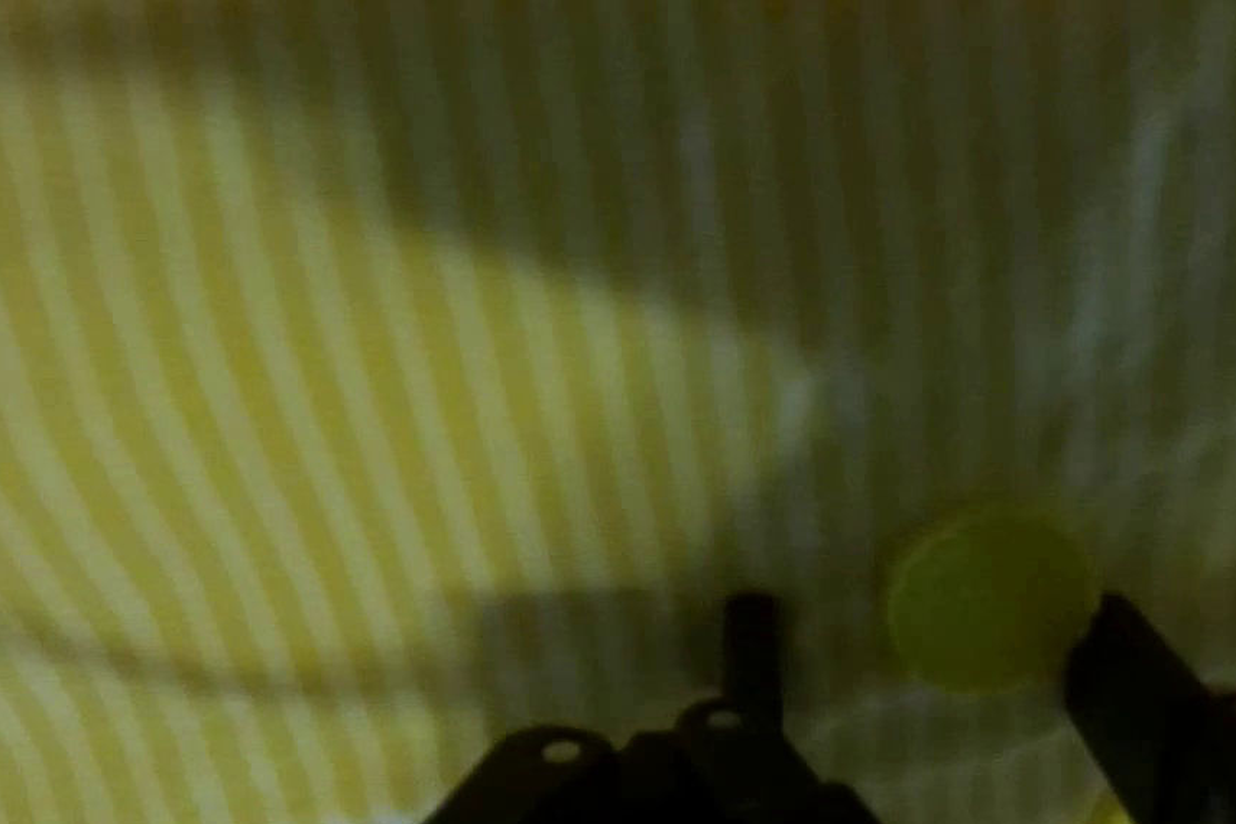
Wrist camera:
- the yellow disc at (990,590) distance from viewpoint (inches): 6.0
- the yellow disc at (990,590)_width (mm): 30
